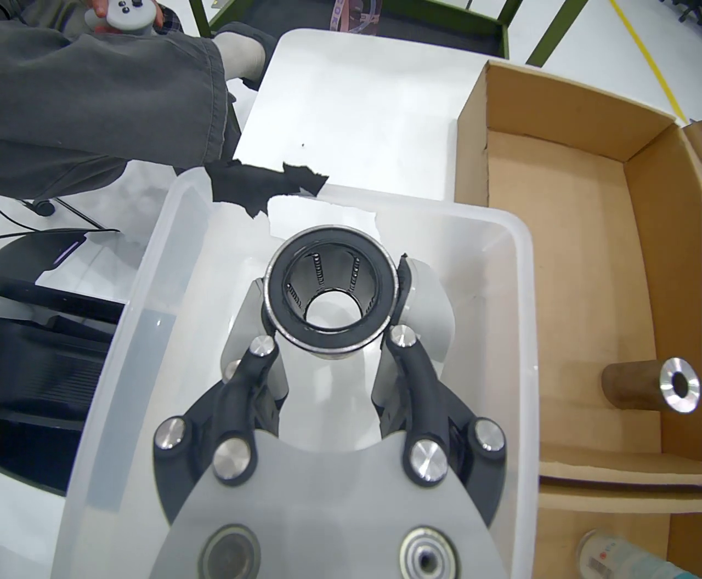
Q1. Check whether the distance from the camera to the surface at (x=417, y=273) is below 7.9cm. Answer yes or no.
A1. No

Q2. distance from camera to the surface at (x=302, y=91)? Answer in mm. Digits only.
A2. 298

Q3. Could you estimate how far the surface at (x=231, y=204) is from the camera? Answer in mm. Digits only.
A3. 168

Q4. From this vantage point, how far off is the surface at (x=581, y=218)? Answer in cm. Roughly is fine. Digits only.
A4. 25

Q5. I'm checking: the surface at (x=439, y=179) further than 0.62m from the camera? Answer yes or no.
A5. No

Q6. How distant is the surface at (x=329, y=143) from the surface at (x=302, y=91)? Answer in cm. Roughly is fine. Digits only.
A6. 8

